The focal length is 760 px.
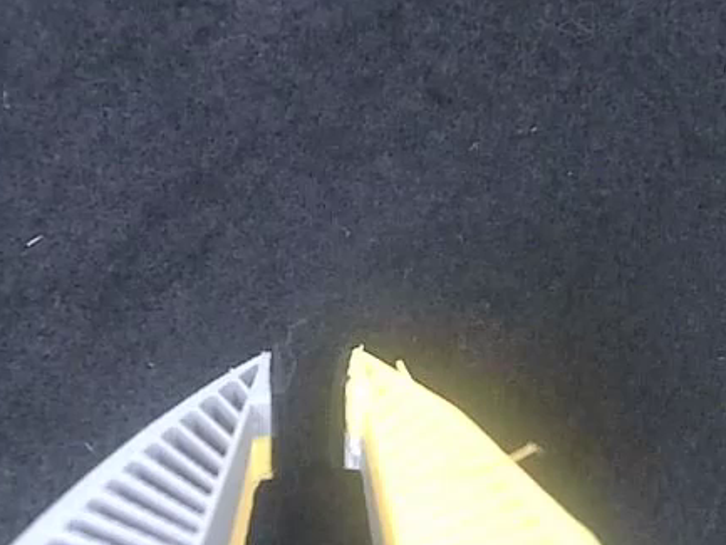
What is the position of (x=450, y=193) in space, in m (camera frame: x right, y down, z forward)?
(0.019, -0.017, 0.167)

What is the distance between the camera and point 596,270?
0.579ft

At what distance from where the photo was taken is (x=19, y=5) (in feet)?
0.475

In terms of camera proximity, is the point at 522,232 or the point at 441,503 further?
the point at 522,232

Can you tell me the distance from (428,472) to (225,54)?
9.5cm

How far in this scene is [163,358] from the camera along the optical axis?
149 mm

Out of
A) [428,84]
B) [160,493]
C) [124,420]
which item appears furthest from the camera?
[428,84]

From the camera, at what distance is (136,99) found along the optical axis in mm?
150

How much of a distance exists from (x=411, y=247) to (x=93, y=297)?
6.6 cm

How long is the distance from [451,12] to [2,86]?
0.094 m

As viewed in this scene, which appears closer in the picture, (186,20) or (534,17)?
(186,20)

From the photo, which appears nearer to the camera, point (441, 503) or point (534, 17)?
point (441, 503)

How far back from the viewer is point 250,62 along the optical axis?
0.512ft

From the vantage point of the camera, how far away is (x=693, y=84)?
0.186 metres

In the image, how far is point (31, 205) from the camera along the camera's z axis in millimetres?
144

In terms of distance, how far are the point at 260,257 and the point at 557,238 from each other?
0.223 feet

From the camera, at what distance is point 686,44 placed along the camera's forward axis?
0.186 metres

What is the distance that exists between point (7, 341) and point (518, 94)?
11.8 cm

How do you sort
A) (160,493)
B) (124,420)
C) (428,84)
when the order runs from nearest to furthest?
1. (160,493)
2. (124,420)
3. (428,84)

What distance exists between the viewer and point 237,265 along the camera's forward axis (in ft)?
0.505

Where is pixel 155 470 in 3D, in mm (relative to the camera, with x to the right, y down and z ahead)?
(-27, 26, 100)

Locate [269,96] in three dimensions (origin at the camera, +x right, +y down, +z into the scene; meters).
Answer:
(-0.019, -0.036, 0.157)
